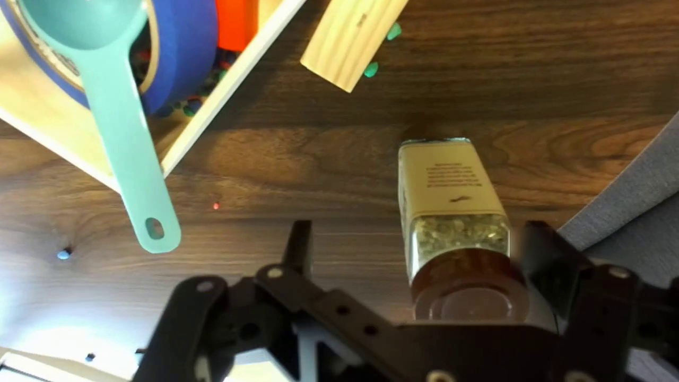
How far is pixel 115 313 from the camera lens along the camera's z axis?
339 millimetres

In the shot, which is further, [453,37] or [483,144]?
[483,144]

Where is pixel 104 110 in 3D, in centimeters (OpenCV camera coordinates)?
(-9.7, -3.4, 15.8)

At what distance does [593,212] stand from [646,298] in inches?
43.32

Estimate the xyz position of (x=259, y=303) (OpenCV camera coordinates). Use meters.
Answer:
(-0.024, 0.032, 0.111)

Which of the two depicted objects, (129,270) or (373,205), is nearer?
(373,205)

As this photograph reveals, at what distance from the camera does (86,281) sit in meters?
0.317

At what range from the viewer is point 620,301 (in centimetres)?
9.4

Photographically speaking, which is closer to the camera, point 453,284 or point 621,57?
point 453,284

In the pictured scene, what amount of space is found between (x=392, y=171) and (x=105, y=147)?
0.152 metres

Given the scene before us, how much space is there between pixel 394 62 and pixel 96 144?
149 mm

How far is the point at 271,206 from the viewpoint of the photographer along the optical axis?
0.262 meters

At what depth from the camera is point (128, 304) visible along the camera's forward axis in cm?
33.2

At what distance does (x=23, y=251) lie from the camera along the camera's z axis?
0.982 feet

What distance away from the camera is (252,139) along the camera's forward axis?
23.3 centimetres

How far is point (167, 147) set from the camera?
0.546 ft

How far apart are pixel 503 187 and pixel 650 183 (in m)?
0.993
